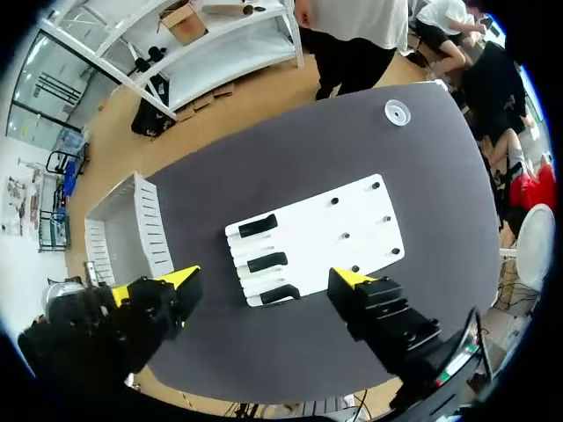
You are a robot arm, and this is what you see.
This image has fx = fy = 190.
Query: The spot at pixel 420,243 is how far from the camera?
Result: about 258 mm
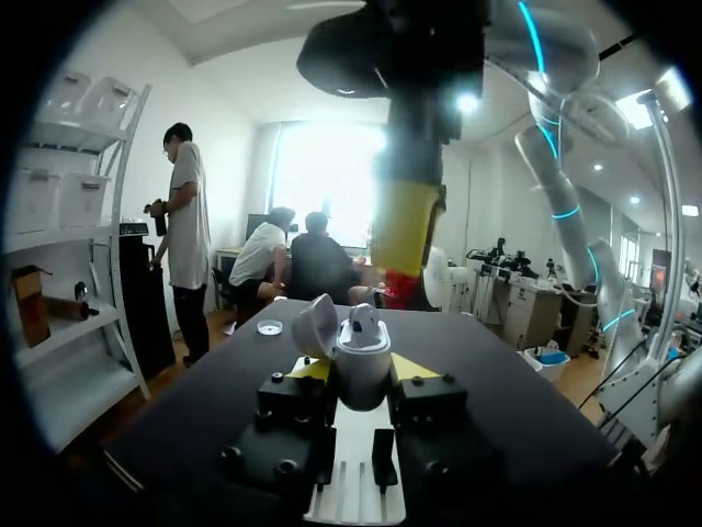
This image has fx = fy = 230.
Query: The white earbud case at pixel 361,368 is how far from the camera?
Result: about 95 mm
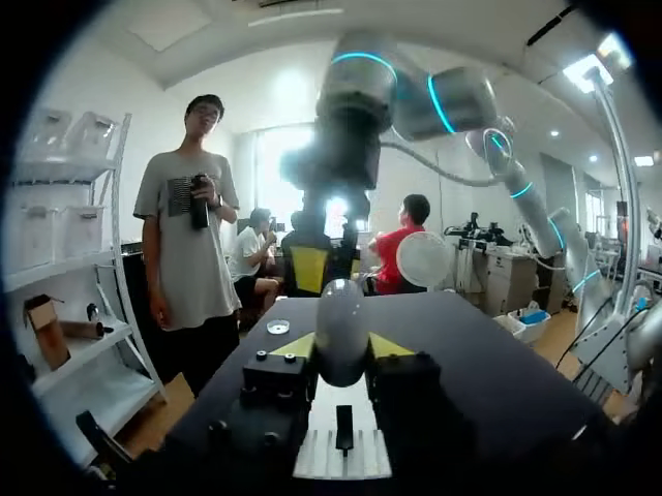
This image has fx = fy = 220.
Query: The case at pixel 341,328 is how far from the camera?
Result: about 86 mm
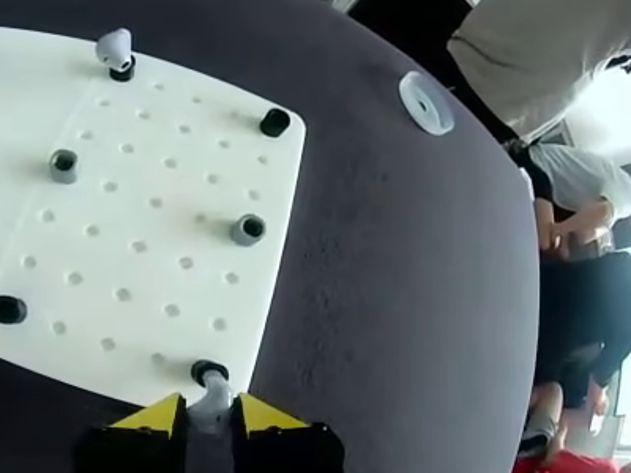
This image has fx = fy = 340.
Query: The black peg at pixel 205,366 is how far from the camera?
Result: about 116 mm
